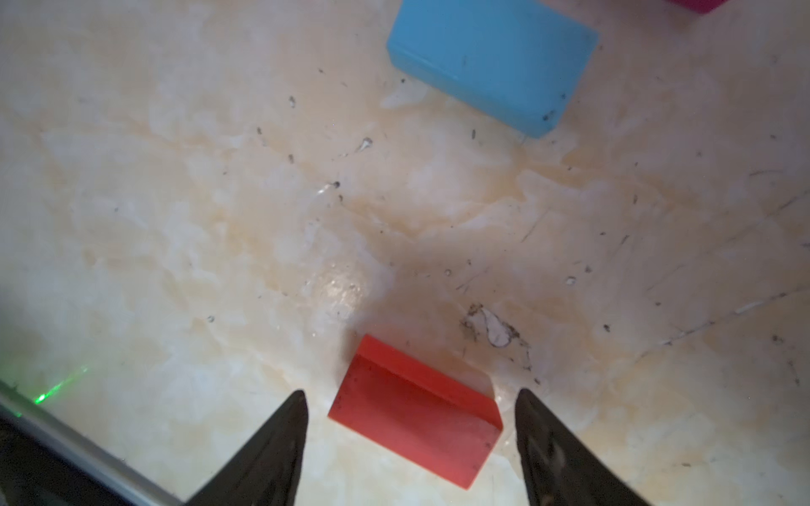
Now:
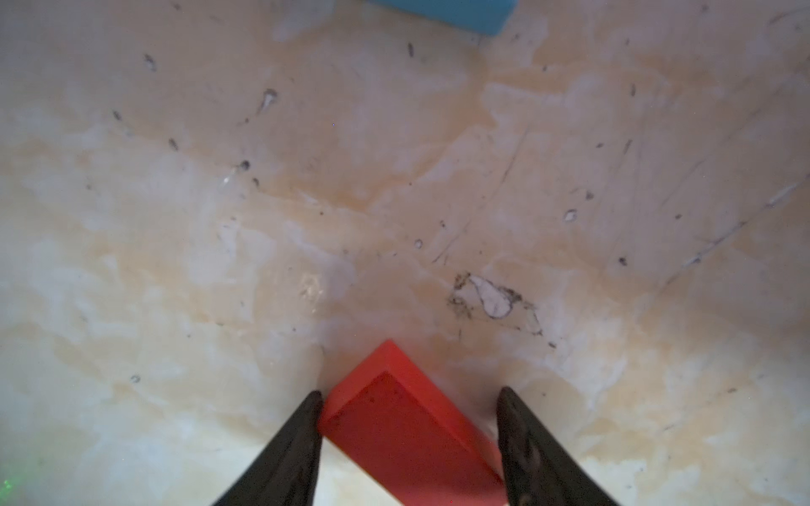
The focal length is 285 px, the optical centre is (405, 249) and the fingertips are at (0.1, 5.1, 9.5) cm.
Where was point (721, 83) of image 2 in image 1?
[706, 210]
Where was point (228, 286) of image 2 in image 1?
[299, 267]
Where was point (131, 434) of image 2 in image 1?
[194, 361]
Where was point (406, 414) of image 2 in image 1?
[408, 396]
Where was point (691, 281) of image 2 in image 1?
[662, 359]
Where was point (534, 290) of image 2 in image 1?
[530, 332]
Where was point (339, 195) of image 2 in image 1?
[398, 222]
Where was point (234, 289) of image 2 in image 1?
[303, 271]
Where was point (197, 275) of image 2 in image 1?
[279, 254]
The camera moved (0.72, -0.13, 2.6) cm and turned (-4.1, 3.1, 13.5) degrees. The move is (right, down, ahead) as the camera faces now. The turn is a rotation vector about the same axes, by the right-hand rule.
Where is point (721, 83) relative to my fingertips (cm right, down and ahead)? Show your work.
Same point in image 1: (706, 210)
Lens distortion: small
With the camera's turn undone = (706, 210) rotated by (4.1, -3.1, -13.5) degrees = (662, 126)
Shift in x = 662 - 721 = -59 px
Pixels from centre = 662 - 405 = 257 px
Depth = (focal length * move right - pixels from centre * move ahead) / shift = (285 * 0.72 - 257 * 2.6) / (-59) = (205.2 - 668.2) / (-59) = -463 / (-59) = 7.8 cm
Right of the camera ≈ 8.7 cm
Down from the camera ≈ -4.3 cm
From the fingertips = (right, down, depth) - fingertips = (8.7, -4.3, 7.8) - (0.1, 5.1, 9.5) = (8.6, -9.4, -1.7) cm
Would closing now pinch that exact spot? no
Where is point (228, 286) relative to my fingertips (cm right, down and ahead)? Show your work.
Same point in image 1: (299, 267)
Lens distortion: small
With the camera's turn undone = (299, 267) rotated by (4.1, -3.1, -13.5) degrees = (287, 273)
Shift in x = 287 - 228 = 59 px
Pixels from centre = 287 - 405 = -118 px
Depth = (focal length * move right - pixels from centre * move ahead) / shift = (285 * 0.72 - (-118) * 2.6) / 59 = (205.2 - (-306.8)) / 59 = 512 / 59 = 8.7 cm
Right of the camera = (x - centre x) * depth / focal length = (228 - 405) * 8.7 / 285 = -5.4 cm
Down from the camera = (y - centre y) * depth / focal length = (286 - 249) * 8.7 / 285 = 1.1 cm
From the fingertips = (right, down, depth) - fingertips = (-5.4, 1.1, 8.7) - (0.1, 5.1, 9.5) = (-5.5, -4.0, -0.8) cm
Would closing now pinch that exact spot? no
